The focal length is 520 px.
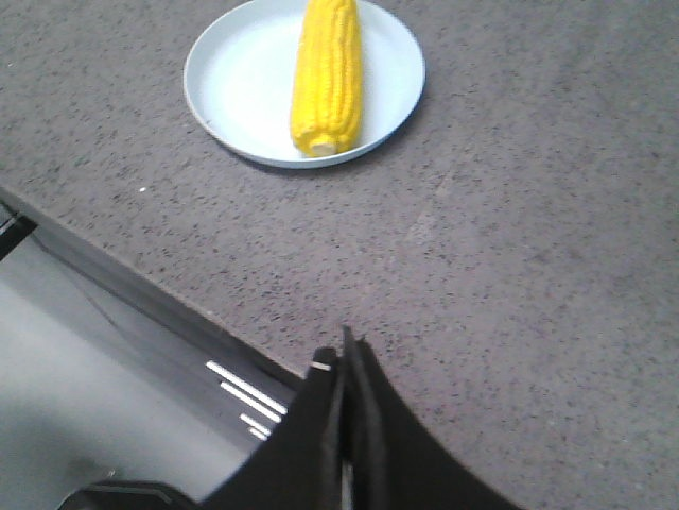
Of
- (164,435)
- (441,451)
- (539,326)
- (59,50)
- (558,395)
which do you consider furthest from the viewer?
(164,435)

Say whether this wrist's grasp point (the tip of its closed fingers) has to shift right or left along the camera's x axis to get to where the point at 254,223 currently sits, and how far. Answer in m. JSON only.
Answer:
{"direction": "left", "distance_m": 0.059}

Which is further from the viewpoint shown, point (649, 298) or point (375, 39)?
point (375, 39)

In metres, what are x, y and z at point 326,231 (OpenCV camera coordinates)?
(-0.007, -0.008, 0.356)

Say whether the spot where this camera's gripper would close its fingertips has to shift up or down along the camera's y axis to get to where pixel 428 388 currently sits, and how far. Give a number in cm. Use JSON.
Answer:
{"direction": "down", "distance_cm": 5.2}

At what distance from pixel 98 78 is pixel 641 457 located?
46.0 cm

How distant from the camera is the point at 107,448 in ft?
3.799

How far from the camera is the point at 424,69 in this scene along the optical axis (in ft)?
1.438

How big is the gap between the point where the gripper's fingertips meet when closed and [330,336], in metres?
0.203

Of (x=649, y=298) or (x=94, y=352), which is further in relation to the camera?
(x=94, y=352)

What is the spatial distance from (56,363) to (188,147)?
3.528 ft

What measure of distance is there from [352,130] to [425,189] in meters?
0.068

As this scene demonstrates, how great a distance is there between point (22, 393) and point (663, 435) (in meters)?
1.309

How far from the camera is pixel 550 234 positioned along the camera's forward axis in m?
0.356

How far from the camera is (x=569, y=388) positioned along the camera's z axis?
30.3 cm

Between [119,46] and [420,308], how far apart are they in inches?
13.28

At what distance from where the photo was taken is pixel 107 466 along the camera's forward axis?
114.1cm

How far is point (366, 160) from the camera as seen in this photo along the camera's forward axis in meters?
0.388

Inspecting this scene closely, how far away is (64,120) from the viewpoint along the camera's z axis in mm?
405

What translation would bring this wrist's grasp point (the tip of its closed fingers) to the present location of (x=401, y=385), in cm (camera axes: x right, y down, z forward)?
(3.5, 5.0, 18.7)

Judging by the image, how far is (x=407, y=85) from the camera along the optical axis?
409 millimetres

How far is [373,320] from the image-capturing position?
0.323 metres

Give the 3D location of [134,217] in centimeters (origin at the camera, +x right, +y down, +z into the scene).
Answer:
(-13.9, -1.7, 36.0)

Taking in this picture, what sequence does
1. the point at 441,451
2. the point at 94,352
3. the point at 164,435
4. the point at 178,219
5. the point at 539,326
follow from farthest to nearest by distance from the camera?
the point at 94,352
the point at 164,435
the point at 178,219
the point at 539,326
the point at 441,451

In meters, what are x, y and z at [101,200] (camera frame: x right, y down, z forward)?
(-0.164, -0.030, 0.367)

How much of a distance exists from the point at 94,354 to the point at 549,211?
3.878 feet

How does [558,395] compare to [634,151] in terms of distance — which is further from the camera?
[634,151]
